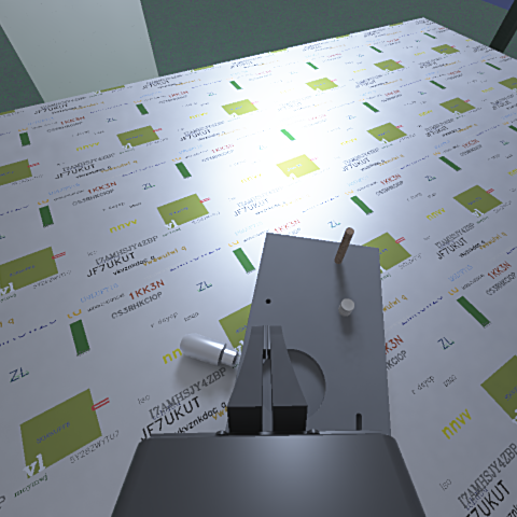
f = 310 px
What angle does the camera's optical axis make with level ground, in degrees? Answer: approx. 55 degrees
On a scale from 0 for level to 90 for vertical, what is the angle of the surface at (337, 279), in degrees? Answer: approx. 0 degrees
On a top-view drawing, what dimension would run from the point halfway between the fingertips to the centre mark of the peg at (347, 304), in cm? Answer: approx. 8.2cm
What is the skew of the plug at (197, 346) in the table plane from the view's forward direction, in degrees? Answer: approx. 72 degrees
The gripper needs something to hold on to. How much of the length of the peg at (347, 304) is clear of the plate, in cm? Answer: approx. 1.1cm
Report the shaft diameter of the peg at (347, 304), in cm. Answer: approx. 1.1cm
